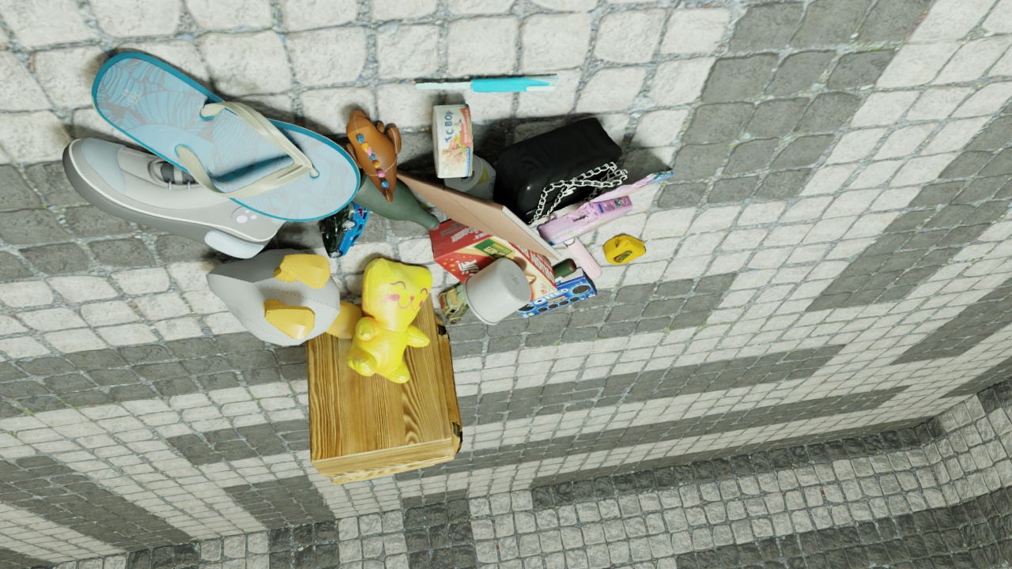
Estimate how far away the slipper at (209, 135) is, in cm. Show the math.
Opposite edges: (94, 80), (350, 201)
Actual span across the view ≈ 31.0 cm
Span in the image = √((350 - 94)² + (201 - 80)²) = 283 px
Focal length ≈ 730 px
Depth = focal length · actual span / span in the image = 730 · 31.0 / 283 = 80.0 cm
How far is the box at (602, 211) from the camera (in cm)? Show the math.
Opposite edges: (542, 237), (673, 172)
Actual span across the view ≈ 20.3 cm
Span in the image = √((673 - 542)² + (237 - 172)²) = 146 px
Depth = focal length · actual span / span in the image = 730 · 20.3 / 146 = 101.5 cm
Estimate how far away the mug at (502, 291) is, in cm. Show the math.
Opposite edges: (469, 308), (524, 274)
Actual span across the view ≈ 9.9 cm
Span in the image = √((524 - 469)² + (308 - 274)²) = 65 px
Depth = focal length · actual span / span in the image = 730 · 9.9 / 65 = 111.2 cm
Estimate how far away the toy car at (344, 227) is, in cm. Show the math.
Opposite edges: (322, 239), (369, 211)
Actual span across the view ≈ 7.6 cm
Span in the image = √((369 - 322)² + (239 - 211)²) = 55 px
Depth = focal length · actual span / span in the image = 730 · 7.6 / 55 = 100.9 cm
